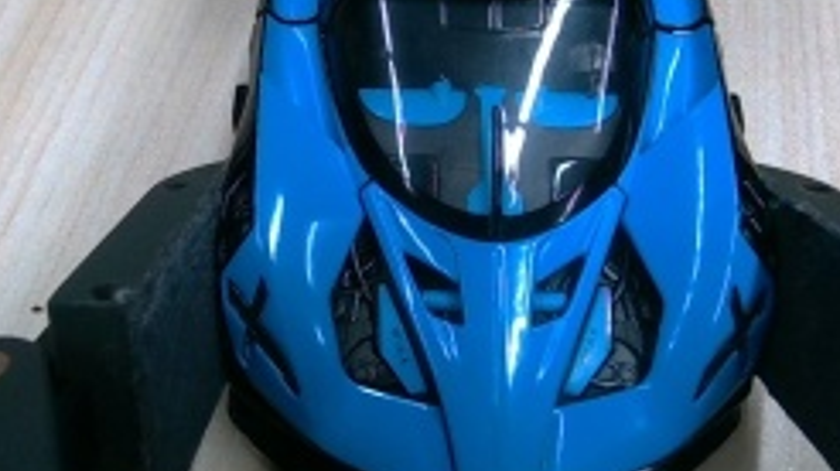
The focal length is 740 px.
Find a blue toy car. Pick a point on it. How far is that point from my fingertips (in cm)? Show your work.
Where the fingertips would meet: pixel (483, 210), depth ≈ 11.4 cm
Blue toy car: pixel (496, 284), depth ≈ 7.6 cm
Forward = object depth - fingertip depth = 7.6 - 11.4 = -3.8 cm
Right of the fingertips ≈ -0.2 cm
Down from the fingertips ≈ 0.5 cm
Total distance = √(forward² + right² + down²) = √((-3.8)² + (-0.2)² + 0.5²) = 3.8 cm
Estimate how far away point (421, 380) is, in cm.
7.4
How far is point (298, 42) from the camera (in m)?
0.088
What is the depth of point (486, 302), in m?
0.075
